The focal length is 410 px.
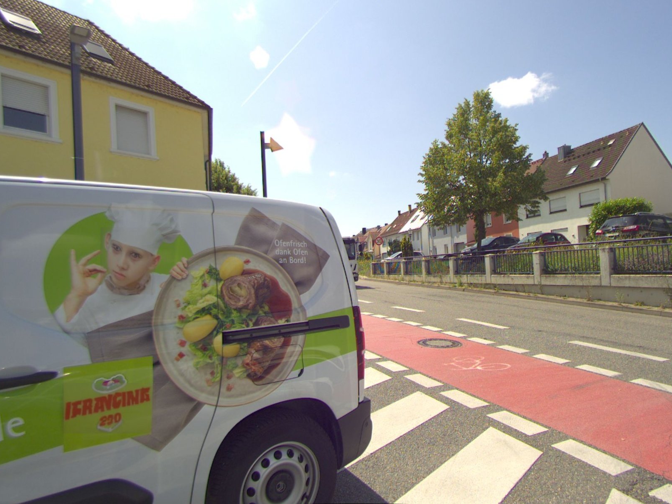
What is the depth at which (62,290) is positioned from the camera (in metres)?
1.69

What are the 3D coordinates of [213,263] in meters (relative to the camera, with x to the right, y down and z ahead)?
(-0.59, 0.05, 2.04)

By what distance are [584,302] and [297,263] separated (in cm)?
1286

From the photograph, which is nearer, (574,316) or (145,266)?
(145,266)

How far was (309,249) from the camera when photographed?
2.32 metres

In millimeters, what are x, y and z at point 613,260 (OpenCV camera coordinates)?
(8412, 249, 12097)

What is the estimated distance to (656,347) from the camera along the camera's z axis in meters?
6.38

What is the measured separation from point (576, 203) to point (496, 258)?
992 inches

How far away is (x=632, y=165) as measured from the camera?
35550 millimetres

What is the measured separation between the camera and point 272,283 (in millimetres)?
2155

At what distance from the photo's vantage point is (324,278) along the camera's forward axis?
2.33 m

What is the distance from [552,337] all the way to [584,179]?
35.0m

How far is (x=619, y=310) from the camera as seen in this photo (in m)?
10.8

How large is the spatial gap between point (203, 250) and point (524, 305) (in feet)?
38.0

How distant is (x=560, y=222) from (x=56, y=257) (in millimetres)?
44401

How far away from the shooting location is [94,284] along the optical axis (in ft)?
5.77

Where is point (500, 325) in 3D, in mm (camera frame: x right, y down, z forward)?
(3394, 1463, 8342)

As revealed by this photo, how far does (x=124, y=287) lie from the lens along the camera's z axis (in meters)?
1.82

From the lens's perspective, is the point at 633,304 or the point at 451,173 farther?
the point at 451,173

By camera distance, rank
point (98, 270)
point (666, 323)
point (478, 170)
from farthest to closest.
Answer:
1. point (478, 170)
2. point (666, 323)
3. point (98, 270)

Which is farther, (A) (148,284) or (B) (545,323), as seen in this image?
(B) (545,323)

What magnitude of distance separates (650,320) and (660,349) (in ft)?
11.1

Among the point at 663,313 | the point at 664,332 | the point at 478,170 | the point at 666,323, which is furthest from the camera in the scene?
the point at 478,170
